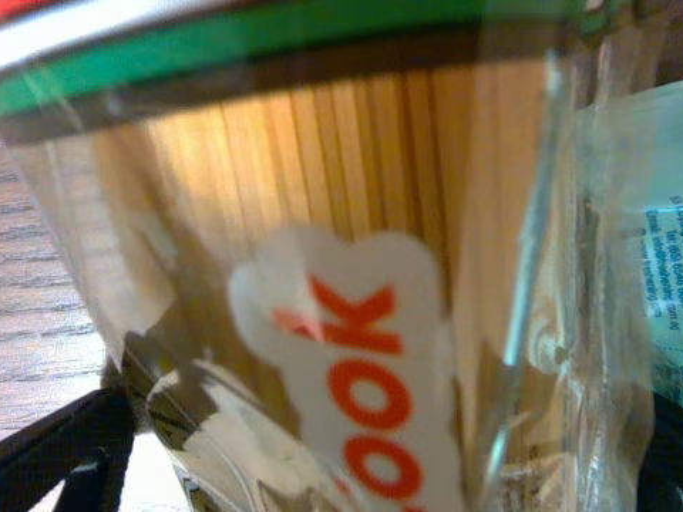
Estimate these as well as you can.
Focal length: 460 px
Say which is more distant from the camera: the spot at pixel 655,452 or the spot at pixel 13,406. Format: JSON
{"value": "spot at pixel 13,406"}
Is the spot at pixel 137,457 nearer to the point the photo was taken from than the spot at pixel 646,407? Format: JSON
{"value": false}
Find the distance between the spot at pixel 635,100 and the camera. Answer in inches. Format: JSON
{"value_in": 2.9}
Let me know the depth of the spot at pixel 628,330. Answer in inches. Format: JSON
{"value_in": 3.0}
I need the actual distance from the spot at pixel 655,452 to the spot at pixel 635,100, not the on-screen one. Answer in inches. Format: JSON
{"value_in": 2.4}
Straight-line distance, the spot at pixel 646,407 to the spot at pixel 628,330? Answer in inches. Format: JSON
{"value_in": 0.5}
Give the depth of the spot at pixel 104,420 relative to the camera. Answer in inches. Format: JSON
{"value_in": 3.7}
